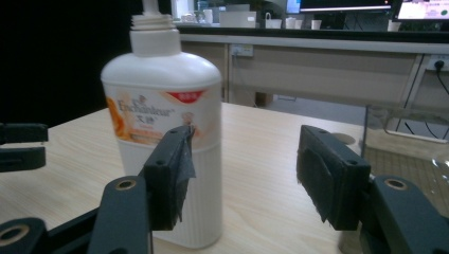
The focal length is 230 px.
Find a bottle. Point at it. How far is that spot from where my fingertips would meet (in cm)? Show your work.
Where the fingertips would meet: at (242, 144), depth ≈ 11.2 cm
Bottle: at (160, 121), depth ≈ 17.6 cm
Ahead = object depth − fingertip depth = 17.6 − 11.2 = 6.4 cm
Right of the fingertips ≈ -5.7 cm
Down from the fingertips ≈ -1.3 cm
Straight-line distance = √(ahead² + right² + down²) = √(6.4² + (-5.7)² + (-1.3)²) = 8.7 cm
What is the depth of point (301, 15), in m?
1.854
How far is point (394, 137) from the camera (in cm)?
38.0
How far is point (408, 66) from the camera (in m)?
1.274
